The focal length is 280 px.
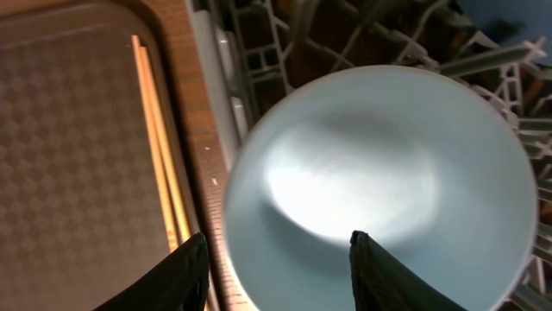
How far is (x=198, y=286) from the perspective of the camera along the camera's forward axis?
8.6 cm

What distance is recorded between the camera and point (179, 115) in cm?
24.1

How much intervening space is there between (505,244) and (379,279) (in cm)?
8.9

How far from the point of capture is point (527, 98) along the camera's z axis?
21.7 centimetres

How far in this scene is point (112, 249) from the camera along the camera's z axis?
0.26m

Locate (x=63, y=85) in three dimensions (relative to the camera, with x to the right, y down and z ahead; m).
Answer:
(-0.182, -0.059, 0.240)

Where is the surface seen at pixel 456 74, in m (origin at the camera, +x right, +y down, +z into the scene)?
(0.136, -0.059, 0.206)

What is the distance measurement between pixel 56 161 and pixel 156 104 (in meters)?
0.11

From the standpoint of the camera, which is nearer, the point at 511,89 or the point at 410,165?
the point at 410,165

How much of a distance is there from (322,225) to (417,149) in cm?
6.1

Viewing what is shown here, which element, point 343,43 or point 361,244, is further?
point 343,43

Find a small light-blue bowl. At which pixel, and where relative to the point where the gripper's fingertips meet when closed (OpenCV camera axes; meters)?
(379,182), offset (0.055, -0.020, 0.048)

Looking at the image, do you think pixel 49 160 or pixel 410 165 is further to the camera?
pixel 49 160

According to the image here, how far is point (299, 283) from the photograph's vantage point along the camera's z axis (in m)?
0.14

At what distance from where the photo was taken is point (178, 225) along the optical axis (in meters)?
0.25

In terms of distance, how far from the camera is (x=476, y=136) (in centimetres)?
11.4

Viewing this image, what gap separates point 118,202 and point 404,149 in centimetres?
23.9

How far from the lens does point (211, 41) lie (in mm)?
139
